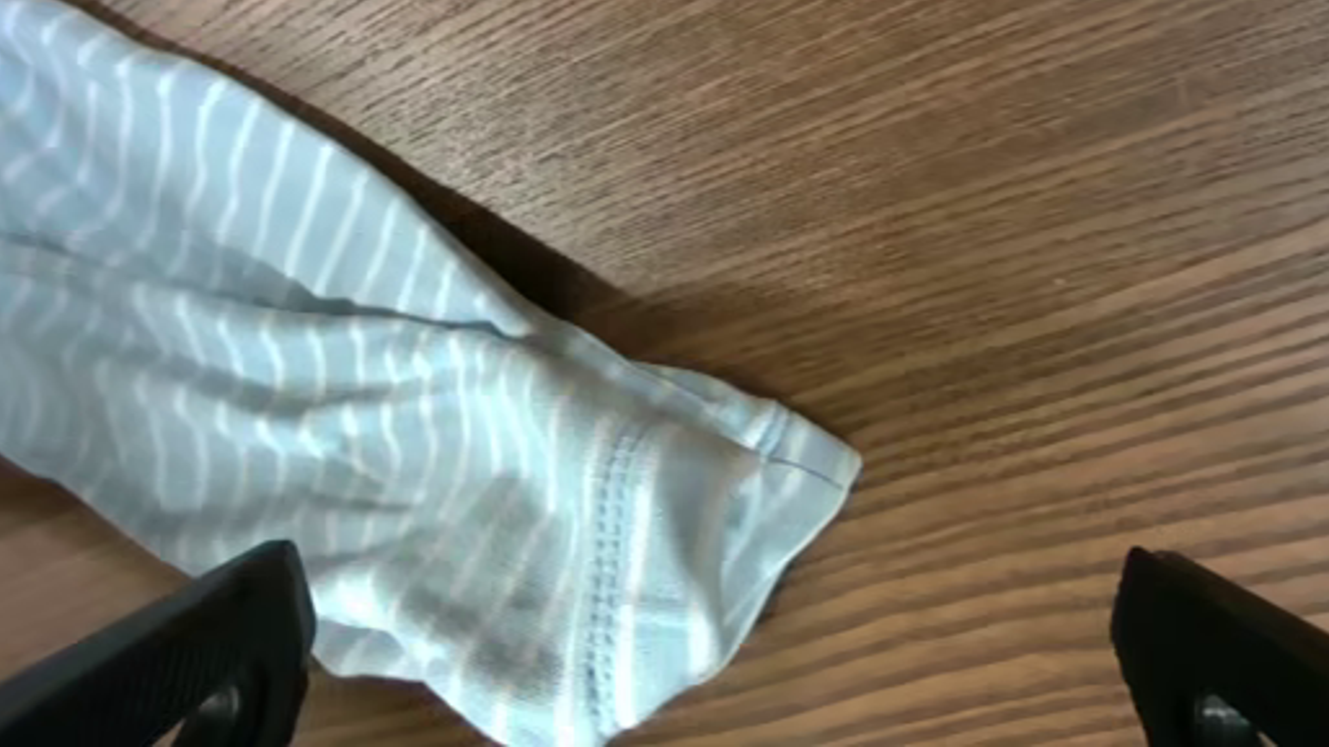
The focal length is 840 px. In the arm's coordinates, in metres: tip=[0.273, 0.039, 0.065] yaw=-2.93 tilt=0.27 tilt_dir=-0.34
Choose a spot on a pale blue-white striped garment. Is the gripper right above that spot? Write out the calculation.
Pale blue-white striped garment: at (213, 334)
Where the gripper would land: (822, 344)
Gap right in the image ≈ -0.145 m
Gap up in the image ≈ -0.011 m
Image right, in the arm's axes = (cos(yaw), sin(yaw)) = (cos(-2.93), sin(-2.93)) = (-0.978, -0.210)
Image up, in the arm's axes = (-sin(yaw), cos(yaw)) = (0.210, -0.978)
Move = gap right × image right + gap up × image up = -0.145 × (-0.978, -0.210) + (-0.011) × (0.210, -0.978) = (0.139, 0.041) m
Goal = tip + move = (0.273, 0.039) + (0.139, 0.041) = (0.412, 0.080) m
Distance to move = √(0.139² + 0.041²) = 0.145 m
Lined up (within 0.02 m)? 0.145 ≥ 0.02, so no
